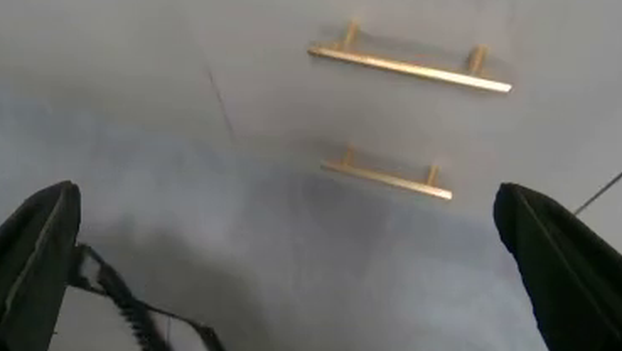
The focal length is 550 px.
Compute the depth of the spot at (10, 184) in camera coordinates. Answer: 894 mm.
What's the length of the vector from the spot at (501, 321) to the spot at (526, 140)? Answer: 370 mm.
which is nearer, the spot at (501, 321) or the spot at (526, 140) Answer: The spot at (526, 140).
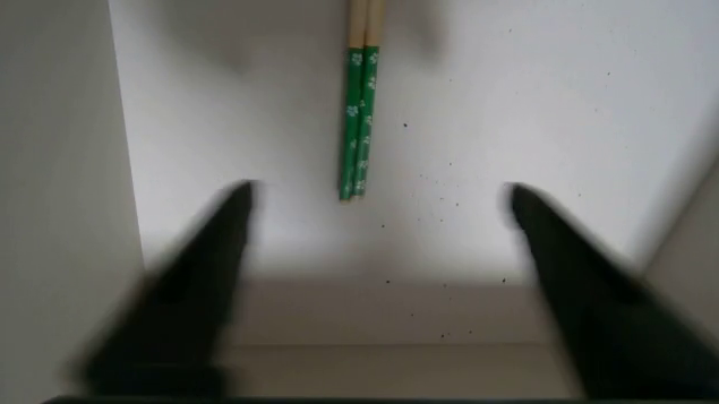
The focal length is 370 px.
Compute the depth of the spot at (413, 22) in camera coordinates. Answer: 159 mm.
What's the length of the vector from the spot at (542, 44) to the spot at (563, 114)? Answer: 40 mm.
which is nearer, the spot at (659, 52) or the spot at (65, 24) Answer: The spot at (65, 24).
